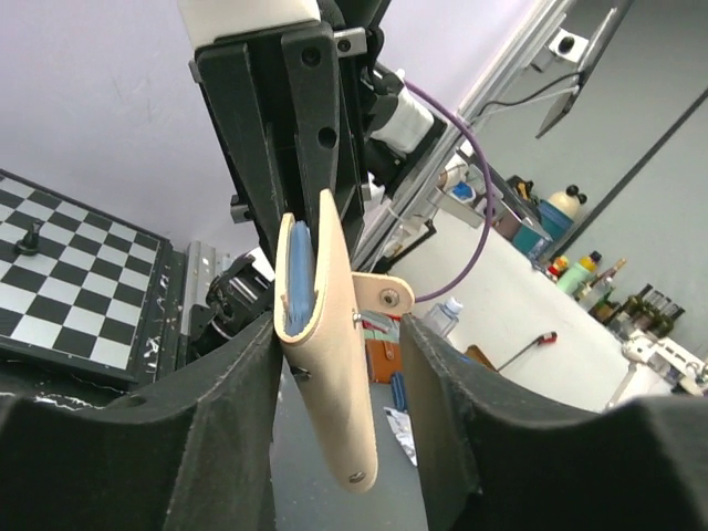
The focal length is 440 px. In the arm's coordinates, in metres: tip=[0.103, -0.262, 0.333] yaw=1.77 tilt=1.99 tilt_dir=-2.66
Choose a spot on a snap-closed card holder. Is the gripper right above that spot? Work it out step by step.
Snap-closed card holder: at (325, 356)
Spot straight below the gripper: (340, 321)
Offset right in the picture ≈ -0.003 m
Offset up in the picture ≈ -0.022 m
Picture right, in the arm's axes = (cos(yaw), sin(yaw)) = (cos(1.77), sin(1.77)) = (-0.198, 0.980)
Picture up, in the arm's axes = (-sin(yaw), cos(yaw)) = (-0.980, -0.198)
Move = offset right × picture right + offset up × picture up = -0.003 × (-0.198, 0.980) + (-0.022) × (-0.980, -0.198) = (0.022, 0.001) m
New position = tip + move = (0.103, -0.262) + (0.022, 0.001) = (0.125, -0.261) m
Distance to move = √(0.022² + 0.001²) = 0.022 m
Lined up (within 0.02 m)? 0.022 ≥ 0.02, so no
